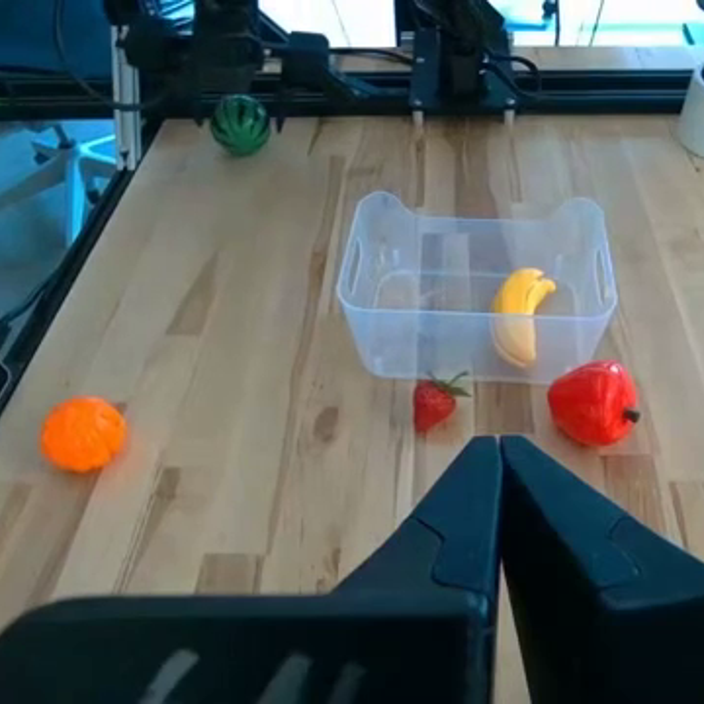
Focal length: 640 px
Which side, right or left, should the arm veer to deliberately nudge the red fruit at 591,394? right
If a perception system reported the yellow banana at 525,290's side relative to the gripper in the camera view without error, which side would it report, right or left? right
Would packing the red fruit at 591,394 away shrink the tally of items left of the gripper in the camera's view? no
